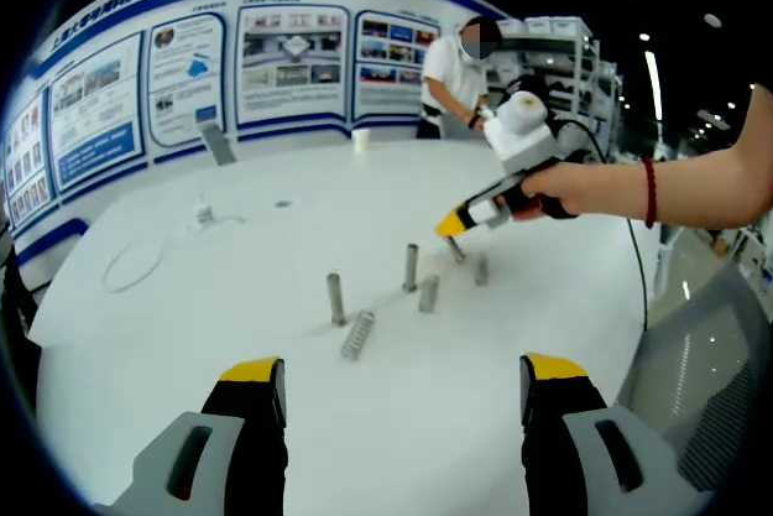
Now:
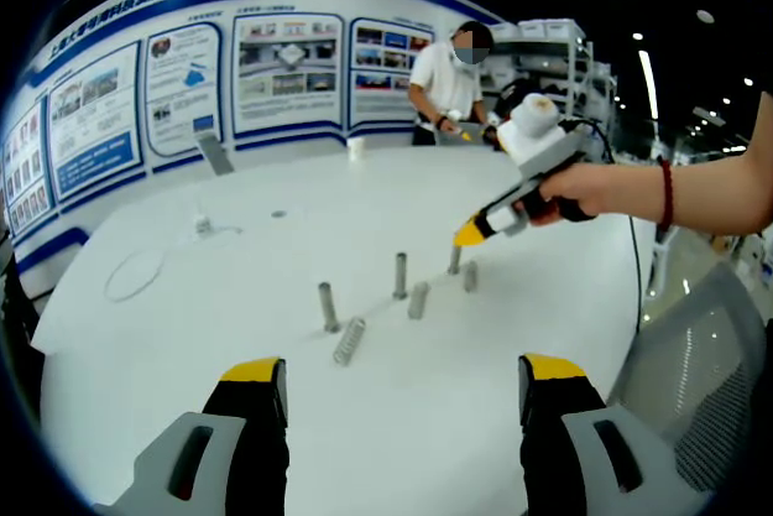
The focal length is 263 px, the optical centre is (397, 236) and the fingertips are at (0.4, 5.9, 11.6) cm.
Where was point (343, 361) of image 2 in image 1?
[351, 356]
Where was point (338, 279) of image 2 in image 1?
[346, 270]
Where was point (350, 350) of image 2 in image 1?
[358, 344]
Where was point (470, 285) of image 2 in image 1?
[481, 278]
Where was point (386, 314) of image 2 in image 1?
[396, 307]
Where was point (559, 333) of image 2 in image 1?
[568, 330]
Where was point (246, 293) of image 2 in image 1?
[249, 285]
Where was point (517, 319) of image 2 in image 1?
[527, 315]
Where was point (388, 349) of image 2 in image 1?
[398, 343]
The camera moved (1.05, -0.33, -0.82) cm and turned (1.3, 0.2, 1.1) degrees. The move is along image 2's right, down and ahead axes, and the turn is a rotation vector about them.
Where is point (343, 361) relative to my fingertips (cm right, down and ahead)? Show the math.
Same point in image 1: (351, 356)
Lens distortion: small
Corrected for the turn = (351, 356) rotated by (-1.3, -0.2, -1.1) degrees = (352, 364)
Parallax in x = 352 - 343 = 9 px, too small to triangulate
Estimated depth ~ 22.0 cm
Right of the camera ~ -5.1 cm
Down from the camera ~ 11.6 cm
Offset = (right, down, depth) - fingertips = (-5.1, 11.6, 22.0) - (0.4, 5.9, 11.6) = (-5.5, 5.7, 10.4) cm
Between the fingers? no
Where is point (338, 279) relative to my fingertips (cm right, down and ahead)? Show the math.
Same point in image 1: (346, 270)
Lens distortion: small
Corrected for the turn = (346, 270) rotated by (-1.3, -0.2, -1.1) degrees = (346, 277)
Parallax in x = 346 - 338 = 8 px, too small to triangulate
Estimated depth ~ 33.8 cm
Right of the camera ~ -7.9 cm
Down from the camera ~ 5.6 cm
Offset = (right, down, depth) - fingertips = (-7.9, 5.6, 33.8) - (0.4, 5.9, 11.6) = (-8.3, -0.3, 22.2) cm
Between the fingers? no
